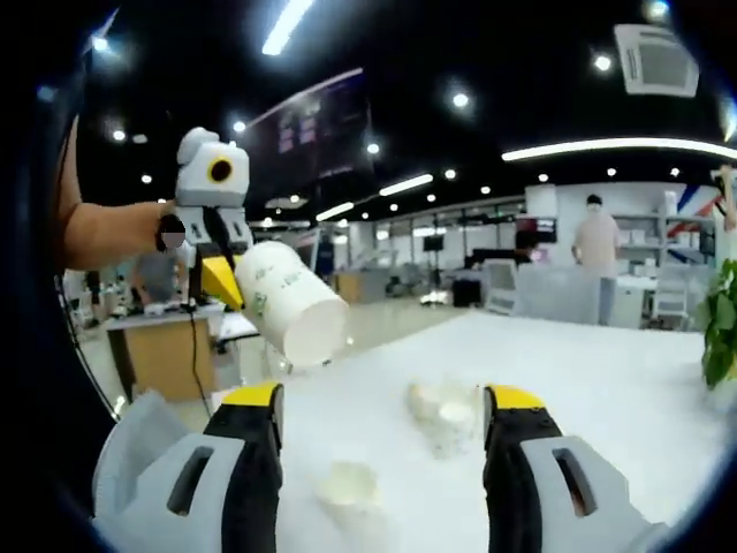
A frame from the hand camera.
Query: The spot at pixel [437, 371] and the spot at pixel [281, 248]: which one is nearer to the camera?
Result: the spot at pixel [281, 248]
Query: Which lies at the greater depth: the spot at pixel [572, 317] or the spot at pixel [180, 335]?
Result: the spot at pixel [180, 335]
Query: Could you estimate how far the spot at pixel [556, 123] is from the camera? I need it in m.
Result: 2.104 metres
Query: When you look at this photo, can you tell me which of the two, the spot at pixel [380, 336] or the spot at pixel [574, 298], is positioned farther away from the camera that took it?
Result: the spot at pixel [380, 336]
